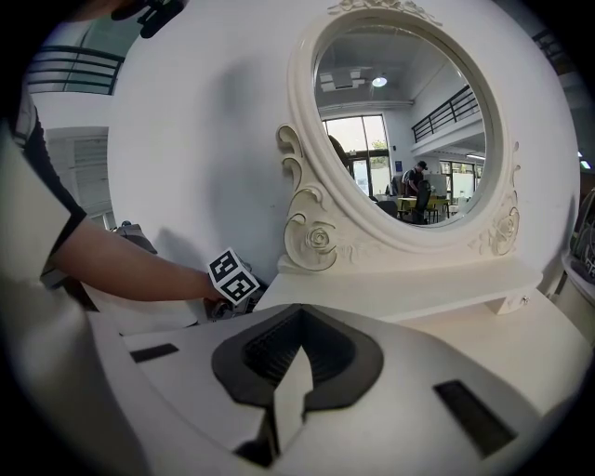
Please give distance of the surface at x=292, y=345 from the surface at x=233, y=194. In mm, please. 357 mm
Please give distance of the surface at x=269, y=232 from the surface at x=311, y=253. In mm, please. 126 mm
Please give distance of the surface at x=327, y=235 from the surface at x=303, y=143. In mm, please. 175 mm
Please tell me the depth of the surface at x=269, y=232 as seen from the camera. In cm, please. 35.3 cm
